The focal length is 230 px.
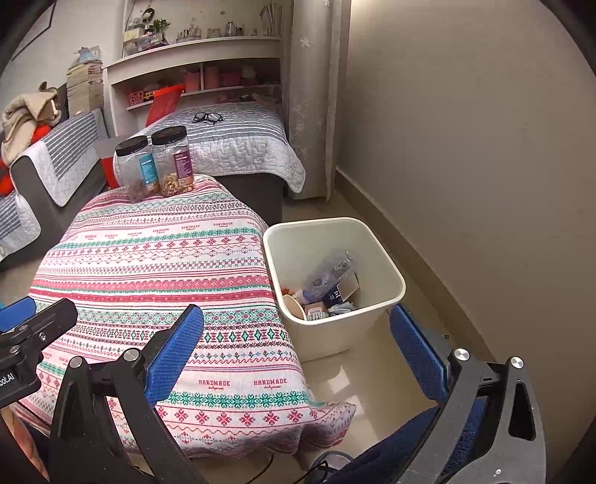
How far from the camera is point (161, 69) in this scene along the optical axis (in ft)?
2.295

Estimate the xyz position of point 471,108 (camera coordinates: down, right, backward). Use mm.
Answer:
(-339, 435, -377)

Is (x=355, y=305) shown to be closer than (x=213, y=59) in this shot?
Yes

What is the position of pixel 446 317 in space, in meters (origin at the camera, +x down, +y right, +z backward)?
(0.231, 0.464, -0.580)

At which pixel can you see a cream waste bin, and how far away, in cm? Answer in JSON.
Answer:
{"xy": [387, 268], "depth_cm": 41.1}

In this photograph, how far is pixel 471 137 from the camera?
410 millimetres

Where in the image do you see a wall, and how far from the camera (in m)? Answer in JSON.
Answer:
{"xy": [466, 149], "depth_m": 0.438}

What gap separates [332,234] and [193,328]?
1.402ft

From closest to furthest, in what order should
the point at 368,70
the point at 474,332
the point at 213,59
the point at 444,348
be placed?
the point at 444,348 → the point at 474,332 → the point at 368,70 → the point at 213,59

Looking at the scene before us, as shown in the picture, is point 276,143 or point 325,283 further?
point 276,143

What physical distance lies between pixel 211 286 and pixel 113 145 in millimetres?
873

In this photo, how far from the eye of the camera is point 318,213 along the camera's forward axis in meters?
0.942

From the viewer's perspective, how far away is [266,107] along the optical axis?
2.742 ft

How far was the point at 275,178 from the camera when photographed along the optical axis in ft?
2.241

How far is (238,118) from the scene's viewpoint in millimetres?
646

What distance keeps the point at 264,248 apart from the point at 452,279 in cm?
54.9

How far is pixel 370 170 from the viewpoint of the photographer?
33.38 inches

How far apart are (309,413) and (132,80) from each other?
1681 mm

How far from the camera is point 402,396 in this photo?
0.433 meters
